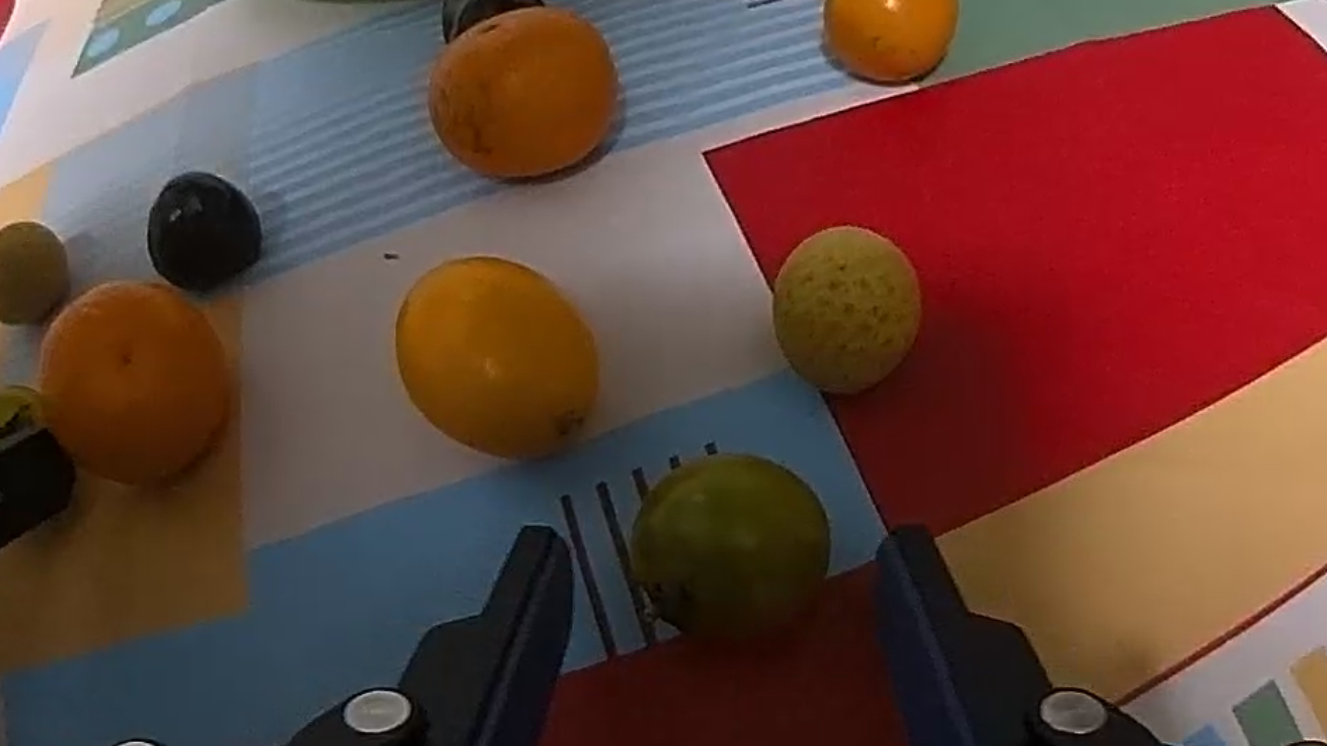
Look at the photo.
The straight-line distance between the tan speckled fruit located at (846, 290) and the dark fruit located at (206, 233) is 13.9cm.
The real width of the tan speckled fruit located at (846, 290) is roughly 2.4cm.
